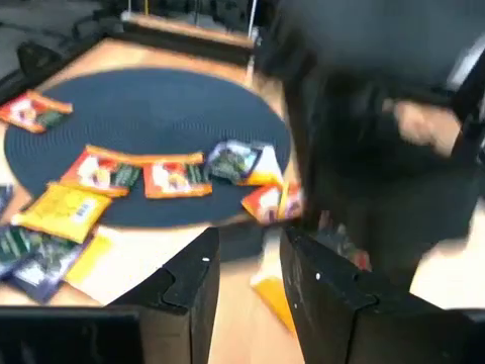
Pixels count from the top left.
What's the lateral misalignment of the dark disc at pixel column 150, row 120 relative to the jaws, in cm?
11.8 centimeters left, approximately.
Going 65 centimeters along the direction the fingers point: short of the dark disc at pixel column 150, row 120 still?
no
